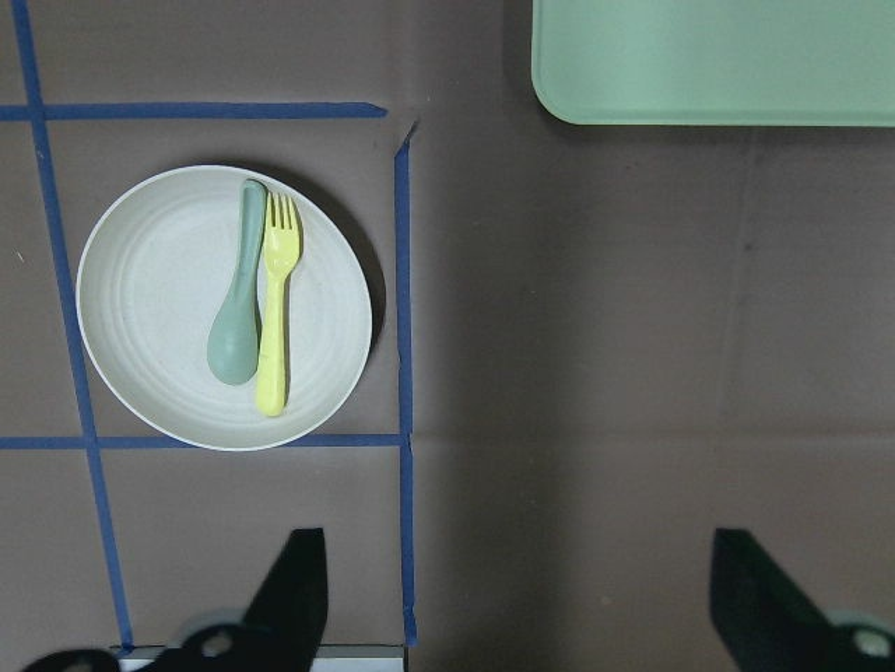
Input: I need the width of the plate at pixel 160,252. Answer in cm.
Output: around 20.5 cm
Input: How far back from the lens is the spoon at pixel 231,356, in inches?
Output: around 18.6 in
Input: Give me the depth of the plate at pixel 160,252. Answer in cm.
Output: around 46.3 cm
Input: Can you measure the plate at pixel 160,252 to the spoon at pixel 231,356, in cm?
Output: around 8.8 cm
